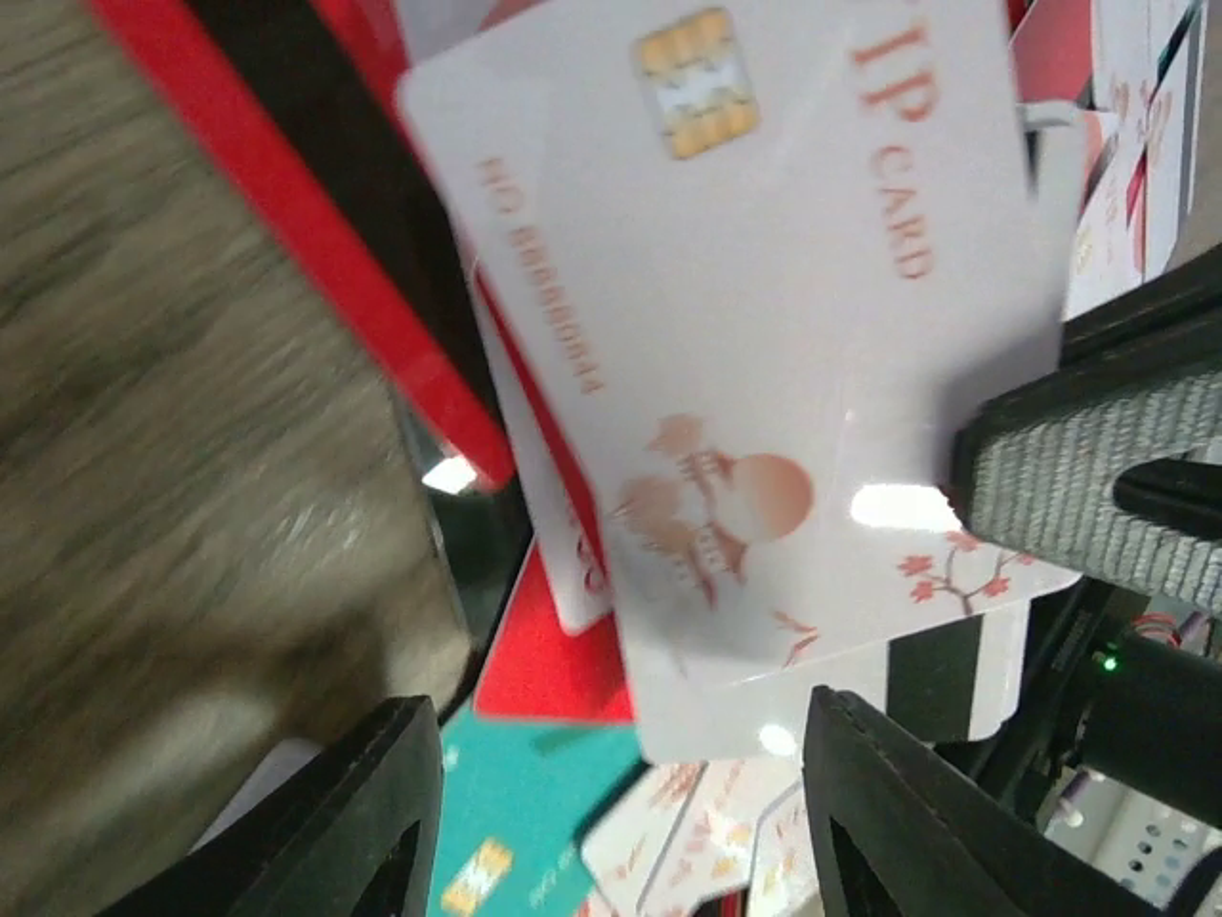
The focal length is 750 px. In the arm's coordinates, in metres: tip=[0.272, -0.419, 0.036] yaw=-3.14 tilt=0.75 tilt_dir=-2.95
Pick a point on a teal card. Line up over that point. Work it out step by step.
Teal card: at (527, 784)
Spot straight below the gripper: (530, 673)
Gap right in the image ≈ 0.000 m
Gap up in the image ≈ -0.020 m
Image right, in the arm's axes = (cos(yaw), sin(yaw)) = (cos(-3.14), sin(-3.14)) = (-1.000, -0.002)
Image up, in the arm's axes = (-sin(yaw), cos(yaw)) = (0.002, -1.000)
Move = gap right × image right + gap up × image up = 0.000 × (-1.000, -0.002) + (-0.020) × (0.002, -1.000) = (0.000, 0.020) m
Target = tip + move = (0.272, -0.419) + (0.000, 0.020) = (0.272, -0.399) m
Distance to move = √(0.000² + 0.020²) = 0.02000 m
Lined up before the move (within 0.02 m)? 0.02000 ≥ 0.02, so no
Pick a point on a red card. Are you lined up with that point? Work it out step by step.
Red card: at (545, 673)
Spot straight below the gripper: (530, 673)
Gap right in the image ≈ 0.003 m
Gap up in the image ≈ -0.001 m
Image right, in the arm's axes = (cos(yaw), sin(yaw)) = (cos(-3.14), sin(-3.14)) = (-1.000, -0.002)
Image up, in the arm's axes = (-sin(yaw), cos(yaw)) = (0.002, -1.000)
Move = gap right × image right + gap up × image up = 0.003 × (-1.000, -0.002) + (-0.001) × (0.002, -1.000) = (-0.003, 0.001) m
Target = tip + move = (0.272, -0.419) + (-0.003, 0.001) = (0.269, -0.418) m
Distance to move = √((-0.003)² + 0.001²) = 0.003 m
Lined up (within 0.02 m)? 0.003 < 0.02, so yes
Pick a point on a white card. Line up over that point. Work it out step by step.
White card: at (621, 234)
Spot straight below the gripper: (530, 673)
Gap right in the image ≈ 0.001 m
Gap up in the image ≈ 0.061 m
Image right, in the arm's axes = (cos(yaw), sin(yaw)) = (cos(-3.14), sin(-3.14)) = (-1.000, -0.002)
Image up, in the arm's axes = (-sin(yaw), cos(yaw)) = (0.002, -1.000)
Move = gap right × image right + gap up × image up = 0.001 × (-1.000, -0.002) + 0.061 × (0.002, -1.000) = (-0.001, -0.061) m
Target = tip + move = (0.272, -0.419) + (-0.001, -0.061) = (0.271, -0.480) m
Distance to move = √((-0.001)² + (-0.061)²) = 0.061 m
Lined up before the move (within 0.02 m)? 0.061 ≥ 0.02, so no
